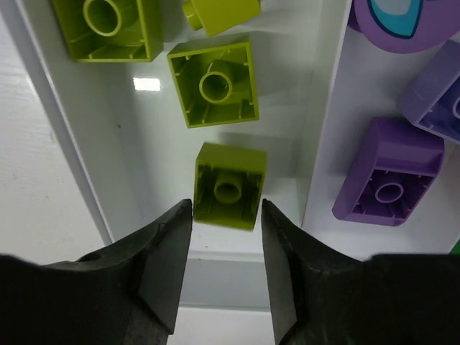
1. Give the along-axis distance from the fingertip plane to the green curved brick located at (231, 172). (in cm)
0.7 centimeters
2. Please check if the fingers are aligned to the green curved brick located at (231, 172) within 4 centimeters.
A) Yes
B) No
A)
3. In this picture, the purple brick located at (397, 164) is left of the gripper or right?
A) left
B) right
B)
